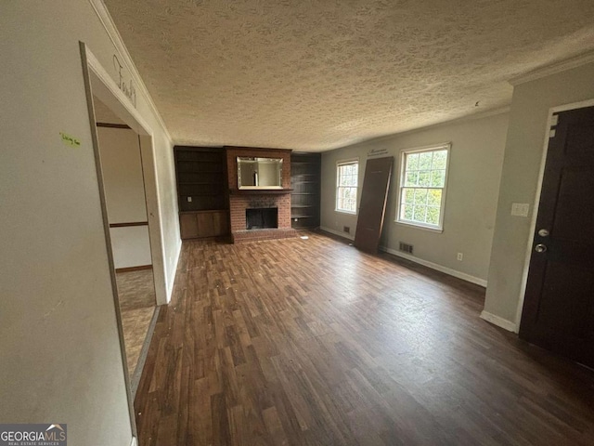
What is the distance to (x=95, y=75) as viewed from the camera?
1.11 m

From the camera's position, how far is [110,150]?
3529 mm

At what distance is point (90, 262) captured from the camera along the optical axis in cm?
94

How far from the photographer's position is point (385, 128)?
3.98 meters

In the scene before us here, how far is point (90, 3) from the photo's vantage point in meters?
1.06

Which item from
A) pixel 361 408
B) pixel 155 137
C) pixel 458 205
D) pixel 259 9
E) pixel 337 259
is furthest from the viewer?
pixel 337 259

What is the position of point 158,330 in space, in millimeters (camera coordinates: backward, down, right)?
(-2316, 1078, -1395)

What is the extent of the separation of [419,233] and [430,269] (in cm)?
66

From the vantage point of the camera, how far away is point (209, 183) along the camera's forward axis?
6215mm

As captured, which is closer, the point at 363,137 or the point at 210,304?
the point at 210,304

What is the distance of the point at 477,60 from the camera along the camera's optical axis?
5.84 feet

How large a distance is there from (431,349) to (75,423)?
2357 millimetres

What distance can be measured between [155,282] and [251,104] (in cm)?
236

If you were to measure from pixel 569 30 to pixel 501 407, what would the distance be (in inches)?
96.6

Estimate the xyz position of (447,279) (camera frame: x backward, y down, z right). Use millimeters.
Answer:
(-3537, 862, 2315)

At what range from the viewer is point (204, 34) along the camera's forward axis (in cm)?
143

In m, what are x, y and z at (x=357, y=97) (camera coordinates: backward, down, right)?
(-2.46, -1.34, 0.65)

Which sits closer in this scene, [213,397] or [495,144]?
[213,397]

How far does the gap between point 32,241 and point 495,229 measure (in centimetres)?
329

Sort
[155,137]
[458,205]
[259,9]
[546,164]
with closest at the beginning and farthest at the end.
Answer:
[259,9] → [546,164] → [155,137] → [458,205]

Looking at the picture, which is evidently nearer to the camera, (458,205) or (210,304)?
(210,304)

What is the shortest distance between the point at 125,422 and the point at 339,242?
4.95 meters

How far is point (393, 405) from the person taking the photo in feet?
5.03
